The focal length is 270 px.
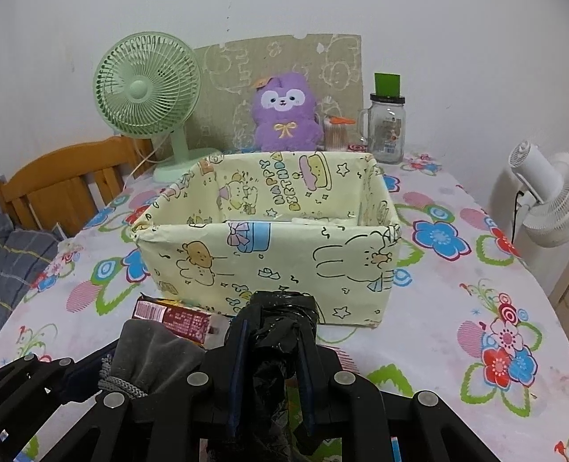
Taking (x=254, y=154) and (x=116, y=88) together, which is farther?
(x=116, y=88)

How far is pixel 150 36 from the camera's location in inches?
13.44

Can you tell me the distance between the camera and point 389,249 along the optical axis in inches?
6.33

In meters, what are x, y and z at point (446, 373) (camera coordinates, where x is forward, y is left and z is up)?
(0.163, -0.128, -0.106)

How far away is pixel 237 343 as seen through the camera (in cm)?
9.2

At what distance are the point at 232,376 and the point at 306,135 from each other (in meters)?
0.51

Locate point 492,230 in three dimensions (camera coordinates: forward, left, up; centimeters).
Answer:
(31.3, -30.3, 1.0)

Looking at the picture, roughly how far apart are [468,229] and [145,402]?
396mm

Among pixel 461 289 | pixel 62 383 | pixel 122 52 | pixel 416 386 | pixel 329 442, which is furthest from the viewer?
pixel 122 52

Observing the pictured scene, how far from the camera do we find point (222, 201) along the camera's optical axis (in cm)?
33.0

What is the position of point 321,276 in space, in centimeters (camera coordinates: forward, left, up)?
(17.9, -2.5, -3.0)

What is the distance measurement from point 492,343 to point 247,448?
0.22 m

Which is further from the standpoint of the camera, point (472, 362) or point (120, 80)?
point (120, 80)

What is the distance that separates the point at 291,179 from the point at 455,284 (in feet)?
0.69

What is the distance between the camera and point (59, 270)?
12.20 inches

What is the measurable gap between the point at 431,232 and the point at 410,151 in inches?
13.79

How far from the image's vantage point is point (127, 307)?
0.809ft

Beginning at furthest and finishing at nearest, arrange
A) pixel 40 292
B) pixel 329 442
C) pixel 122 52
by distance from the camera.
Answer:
pixel 122 52, pixel 40 292, pixel 329 442

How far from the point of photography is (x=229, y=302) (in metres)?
0.21

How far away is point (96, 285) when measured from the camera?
0.912ft

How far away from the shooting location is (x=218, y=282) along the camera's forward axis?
197 mm

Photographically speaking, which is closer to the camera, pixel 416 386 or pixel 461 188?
pixel 416 386

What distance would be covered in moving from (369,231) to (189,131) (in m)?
0.64
